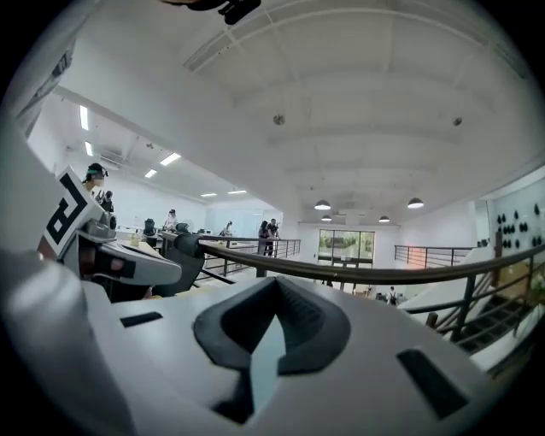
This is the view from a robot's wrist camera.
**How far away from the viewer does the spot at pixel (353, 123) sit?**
2.1 metres.

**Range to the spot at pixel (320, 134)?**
2.7 metres.

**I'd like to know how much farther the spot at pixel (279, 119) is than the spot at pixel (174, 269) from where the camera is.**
1.5 metres.

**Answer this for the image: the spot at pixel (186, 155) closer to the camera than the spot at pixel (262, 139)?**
Yes.

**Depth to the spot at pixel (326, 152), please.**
3.3 metres.

